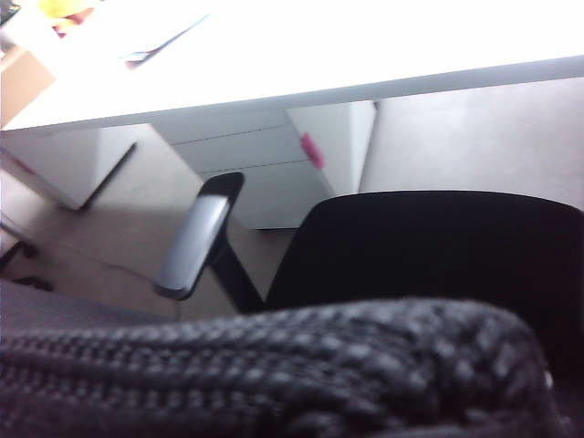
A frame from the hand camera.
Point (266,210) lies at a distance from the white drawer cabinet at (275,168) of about 25 cm.
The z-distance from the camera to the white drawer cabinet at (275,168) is 121 cm.
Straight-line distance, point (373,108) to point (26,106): 122 cm.
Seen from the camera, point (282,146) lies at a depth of 112 cm.
